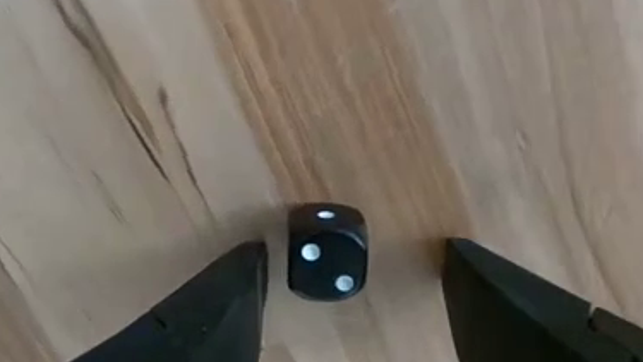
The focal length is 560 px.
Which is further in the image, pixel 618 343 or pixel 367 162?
pixel 367 162

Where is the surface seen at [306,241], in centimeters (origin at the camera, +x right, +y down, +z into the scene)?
(-0.3, 1.1, 9.9)

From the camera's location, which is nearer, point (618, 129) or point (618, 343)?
point (618, 343)

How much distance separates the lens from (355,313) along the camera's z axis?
115 mm

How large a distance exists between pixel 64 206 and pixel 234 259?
3.7 cm

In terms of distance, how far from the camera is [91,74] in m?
0.098

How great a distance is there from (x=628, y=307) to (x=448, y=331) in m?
0.038

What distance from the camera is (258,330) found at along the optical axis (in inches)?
3.80

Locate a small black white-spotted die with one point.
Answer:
(324, 253)

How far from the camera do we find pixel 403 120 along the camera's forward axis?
0.104 m

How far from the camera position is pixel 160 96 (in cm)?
10.0

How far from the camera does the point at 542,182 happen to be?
10.9cm

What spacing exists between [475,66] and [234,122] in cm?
4.5

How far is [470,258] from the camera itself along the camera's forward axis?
0.094 meters

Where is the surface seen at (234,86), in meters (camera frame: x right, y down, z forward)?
(-0.016, -0.017, 0.100)

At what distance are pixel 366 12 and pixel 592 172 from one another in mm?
54

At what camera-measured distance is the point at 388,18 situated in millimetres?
98
